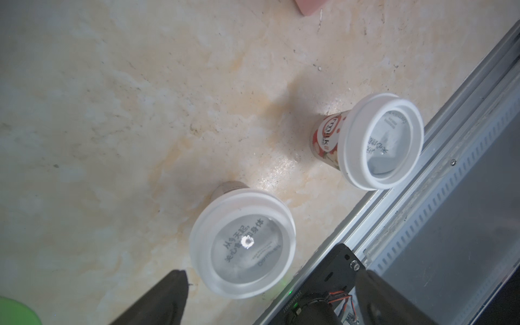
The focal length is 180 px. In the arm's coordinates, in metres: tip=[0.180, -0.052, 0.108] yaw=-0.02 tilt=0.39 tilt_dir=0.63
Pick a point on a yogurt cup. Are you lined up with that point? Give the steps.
Yogurt cup: pixel (243, 243)
Spot straight below the gripper: (252, 241)
Error right in the picture ≈ -0.007 m
Error up in the picture ≈ 0.000 m
Picture right, in the arm's axes = (cos(yaw), sin(yaw)) = (cos(-0.02), sin(-0.02)) = (1.000, -0.020)
Picture up, in the arm's axes = (-sin(yaw), cos(yaw)) = (0.020, 1.000)
Move = error right × picture right + error up × picture up = -0.007 × (1.000, -0.020) + 0.000 × (0.020, 1.000) = (-0.007, 0.000) m
Target = tip + move = (0.180, -0.052) + (-0.007, 0.000) = (0.173, -0.052) m
Distance to move = √((-0.007)² + 0.000²) = 0.007 m
Lined up (within 0.02 m)? 0.007 < 0.02, so yes
